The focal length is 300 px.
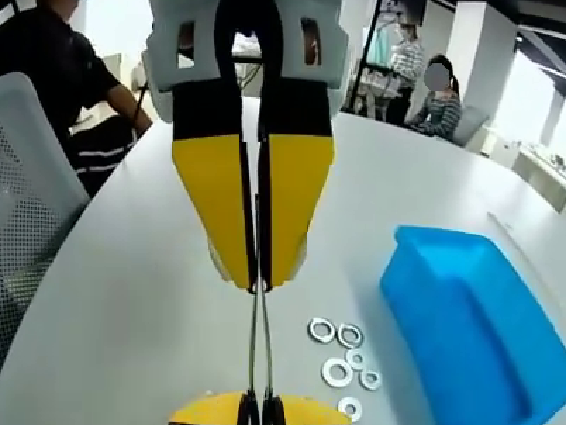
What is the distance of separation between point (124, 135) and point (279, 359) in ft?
2.615

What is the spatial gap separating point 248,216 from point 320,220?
208 millimetres

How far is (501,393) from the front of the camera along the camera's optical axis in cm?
14.8

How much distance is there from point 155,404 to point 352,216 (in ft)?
0.841

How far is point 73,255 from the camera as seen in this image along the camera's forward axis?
0.190m

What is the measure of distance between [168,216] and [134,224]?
32 millimetres

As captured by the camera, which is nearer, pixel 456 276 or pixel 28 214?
pixel 28 214

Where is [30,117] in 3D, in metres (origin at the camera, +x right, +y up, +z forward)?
(-0.222, 0.099, 0.187)

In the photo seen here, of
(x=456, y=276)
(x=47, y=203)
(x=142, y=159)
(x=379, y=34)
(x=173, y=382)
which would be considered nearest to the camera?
(x=173, y=382)

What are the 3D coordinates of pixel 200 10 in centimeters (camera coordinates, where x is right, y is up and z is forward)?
(-2.9, 8.0, 9.3)

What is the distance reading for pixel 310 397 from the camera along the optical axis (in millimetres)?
139

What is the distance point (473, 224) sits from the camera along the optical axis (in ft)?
1.230

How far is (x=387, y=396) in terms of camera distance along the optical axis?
145 mm

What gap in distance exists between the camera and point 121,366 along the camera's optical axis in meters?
0.129

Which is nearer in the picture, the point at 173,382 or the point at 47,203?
the point at 173,382

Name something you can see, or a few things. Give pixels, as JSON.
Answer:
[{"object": "blue container", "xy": [476, 337]}]

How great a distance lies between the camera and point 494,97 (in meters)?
3.324

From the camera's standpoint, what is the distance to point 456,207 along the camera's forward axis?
408 mm
